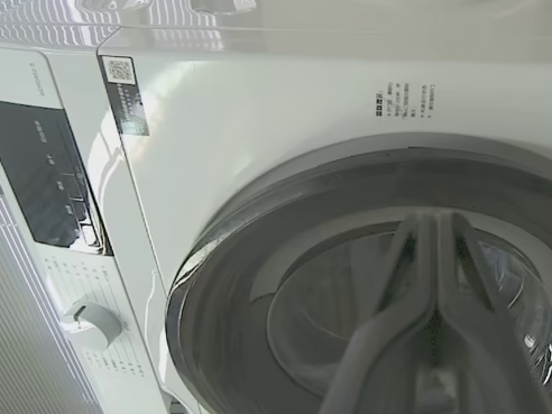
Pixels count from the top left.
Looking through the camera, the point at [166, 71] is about 429 mm away.
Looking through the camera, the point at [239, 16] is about 460 mm away.
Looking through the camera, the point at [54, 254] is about 586 mm away.
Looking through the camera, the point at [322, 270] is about 534 mm away.
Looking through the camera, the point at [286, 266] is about 513 mm away.
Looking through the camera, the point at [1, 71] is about 472 mm away.
